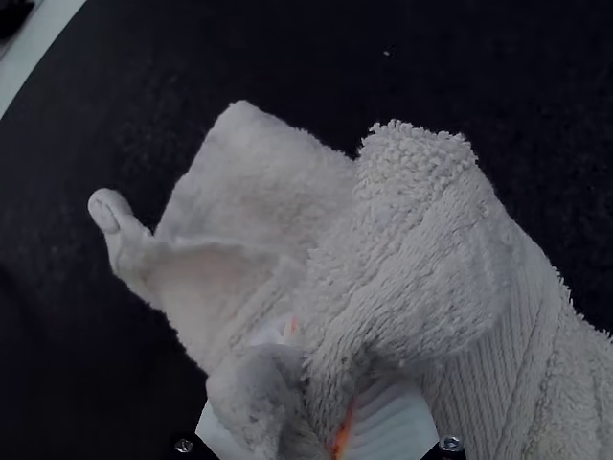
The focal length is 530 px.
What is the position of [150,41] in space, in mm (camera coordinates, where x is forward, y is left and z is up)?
(301, 104, 126)

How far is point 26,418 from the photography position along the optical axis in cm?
26.3

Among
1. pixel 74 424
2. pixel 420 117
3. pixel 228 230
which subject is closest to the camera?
pixel 228 230

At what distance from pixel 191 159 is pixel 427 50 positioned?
0.12m

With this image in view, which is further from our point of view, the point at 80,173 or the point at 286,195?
the point at 80,173

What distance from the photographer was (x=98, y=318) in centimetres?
24.7

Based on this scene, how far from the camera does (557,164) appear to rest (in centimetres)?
16.0

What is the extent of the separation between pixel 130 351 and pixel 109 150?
0.399ft

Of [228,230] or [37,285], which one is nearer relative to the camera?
[228,230]

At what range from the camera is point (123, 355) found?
0.759 ft

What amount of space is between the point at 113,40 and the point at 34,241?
152 mm

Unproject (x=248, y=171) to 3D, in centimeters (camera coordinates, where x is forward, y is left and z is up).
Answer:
(17.0, 2.1, 2.2)

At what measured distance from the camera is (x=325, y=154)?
164mm

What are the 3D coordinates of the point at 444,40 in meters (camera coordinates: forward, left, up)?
(0.196, -0.054, 0.081)

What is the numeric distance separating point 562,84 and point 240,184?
12.2 cm

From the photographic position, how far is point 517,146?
0.555 ft

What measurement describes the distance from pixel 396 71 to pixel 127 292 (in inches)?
6.26

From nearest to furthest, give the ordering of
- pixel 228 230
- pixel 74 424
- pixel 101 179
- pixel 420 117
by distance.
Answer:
pixel 228 230 → pixel 420 117 → pixel 74 424 → pixel 101 179

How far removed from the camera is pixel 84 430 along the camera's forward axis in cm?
23.2

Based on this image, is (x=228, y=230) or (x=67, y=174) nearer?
(x=228, y=230)

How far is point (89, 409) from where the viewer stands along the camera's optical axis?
234 millimetres

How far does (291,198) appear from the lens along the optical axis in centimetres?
15.9

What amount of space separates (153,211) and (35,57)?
0.30 m
